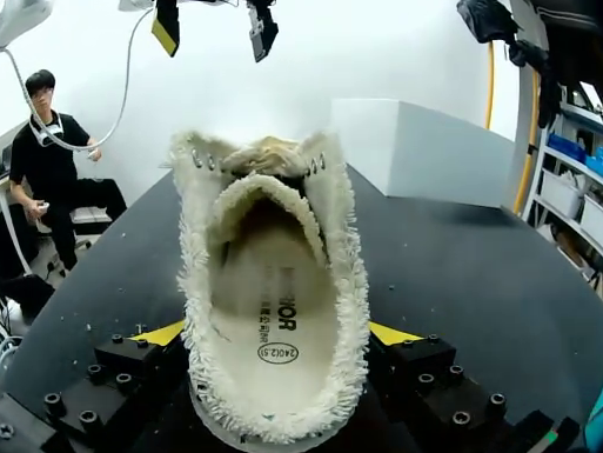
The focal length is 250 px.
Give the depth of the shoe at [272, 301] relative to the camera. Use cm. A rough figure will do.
12 centimeters
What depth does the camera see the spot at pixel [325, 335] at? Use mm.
105 millimeters
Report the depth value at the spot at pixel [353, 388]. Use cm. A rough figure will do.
7 centimeters
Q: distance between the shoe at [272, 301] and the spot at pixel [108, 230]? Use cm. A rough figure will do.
22 centimeters
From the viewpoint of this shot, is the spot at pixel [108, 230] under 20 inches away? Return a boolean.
true
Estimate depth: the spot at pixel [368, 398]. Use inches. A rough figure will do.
4 inches
